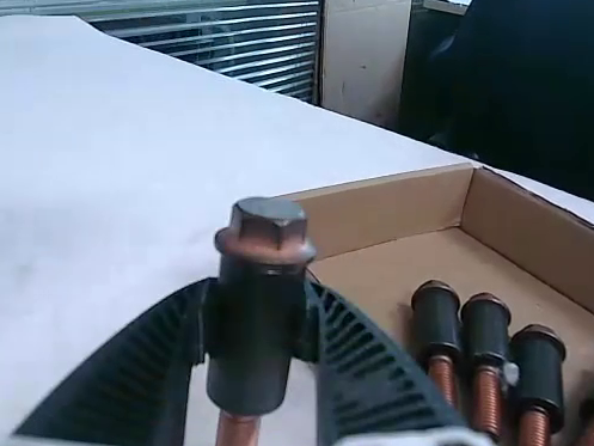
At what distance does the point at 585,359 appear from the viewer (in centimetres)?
25.0

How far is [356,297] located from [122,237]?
0.125 m

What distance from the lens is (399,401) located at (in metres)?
0.091

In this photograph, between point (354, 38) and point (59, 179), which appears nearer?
point (59, 179)

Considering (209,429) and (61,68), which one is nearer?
(209,429)

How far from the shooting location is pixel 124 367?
9.6 centimetres

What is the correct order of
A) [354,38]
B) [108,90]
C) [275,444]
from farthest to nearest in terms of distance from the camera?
[354,38] > [108,90] > [275,444]

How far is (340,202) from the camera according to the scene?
26.4 cm

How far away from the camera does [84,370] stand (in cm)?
9.4

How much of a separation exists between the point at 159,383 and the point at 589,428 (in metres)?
0.174

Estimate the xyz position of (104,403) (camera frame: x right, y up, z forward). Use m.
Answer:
(-0.031, -0.029, 0.087)

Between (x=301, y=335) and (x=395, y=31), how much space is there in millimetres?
1274

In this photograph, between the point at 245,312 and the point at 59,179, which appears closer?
the point at 245,312

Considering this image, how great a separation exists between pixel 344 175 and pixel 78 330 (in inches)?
8.81

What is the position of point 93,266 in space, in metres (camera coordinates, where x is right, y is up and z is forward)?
(-0.098, -0.021, 0.258)

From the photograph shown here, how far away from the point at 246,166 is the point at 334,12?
2.508 feet

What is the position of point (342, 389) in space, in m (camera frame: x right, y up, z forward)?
(0.008, -0.028, 0.093)

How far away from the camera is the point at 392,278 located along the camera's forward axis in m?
0.280

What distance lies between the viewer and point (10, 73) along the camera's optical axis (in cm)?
46.7

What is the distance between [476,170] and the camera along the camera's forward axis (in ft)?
1.029

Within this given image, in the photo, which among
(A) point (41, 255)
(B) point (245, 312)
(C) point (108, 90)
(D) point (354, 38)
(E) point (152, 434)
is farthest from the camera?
(D) point (354, 38)

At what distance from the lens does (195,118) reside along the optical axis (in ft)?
1.445

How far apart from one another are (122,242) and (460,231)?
0.197 m
